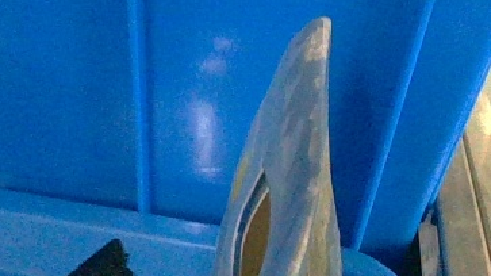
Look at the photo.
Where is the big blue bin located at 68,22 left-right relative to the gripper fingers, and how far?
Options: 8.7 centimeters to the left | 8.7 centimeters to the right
8.7 centimeters to the left
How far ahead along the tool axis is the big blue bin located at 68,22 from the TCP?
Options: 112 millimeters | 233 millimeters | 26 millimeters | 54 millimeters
112 millimeters
